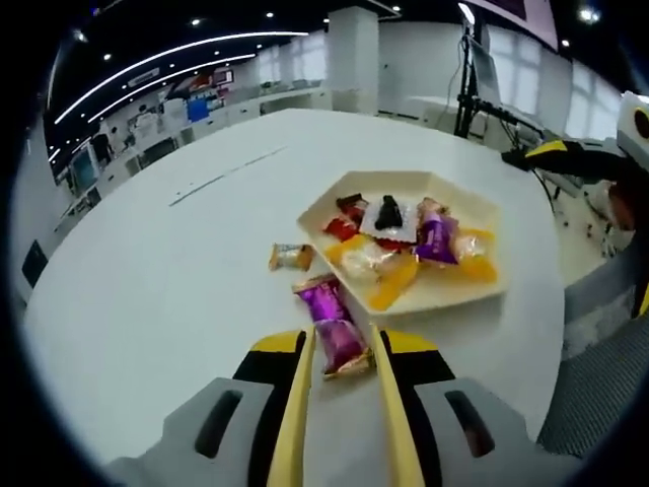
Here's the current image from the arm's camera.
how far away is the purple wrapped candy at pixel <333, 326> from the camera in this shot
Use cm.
approximately 13 centimeters
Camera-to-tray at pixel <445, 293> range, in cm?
approximately 16 centimeters
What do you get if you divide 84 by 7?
12
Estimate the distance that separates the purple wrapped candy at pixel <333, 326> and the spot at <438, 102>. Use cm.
approximately 219 centimeters
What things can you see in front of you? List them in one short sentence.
I can see a table, a shallow tray, several wrapped snacks and my gripper's two fingers.
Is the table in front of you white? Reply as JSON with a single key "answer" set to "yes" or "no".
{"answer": "yes"}
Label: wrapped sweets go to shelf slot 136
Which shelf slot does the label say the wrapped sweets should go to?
Slot 136
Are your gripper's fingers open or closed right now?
Slightly open
